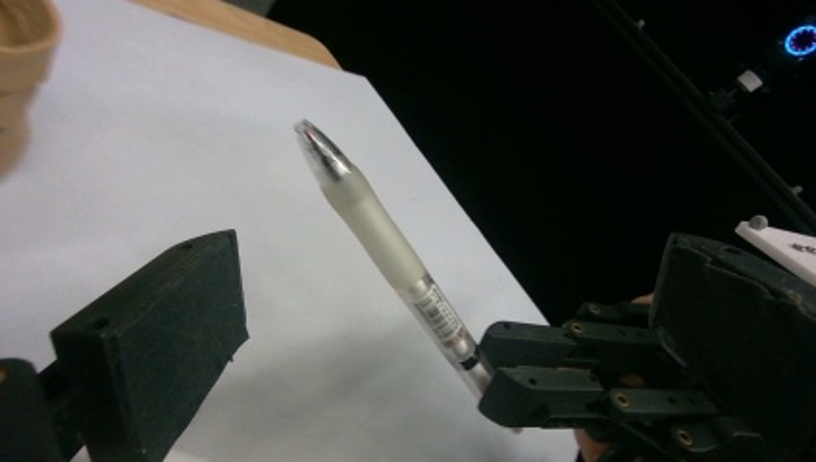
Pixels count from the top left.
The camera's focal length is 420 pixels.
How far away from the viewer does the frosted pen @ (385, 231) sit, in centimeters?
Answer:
Around 11.5cm.
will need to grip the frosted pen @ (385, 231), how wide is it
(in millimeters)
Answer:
I'd put it at 12mm.
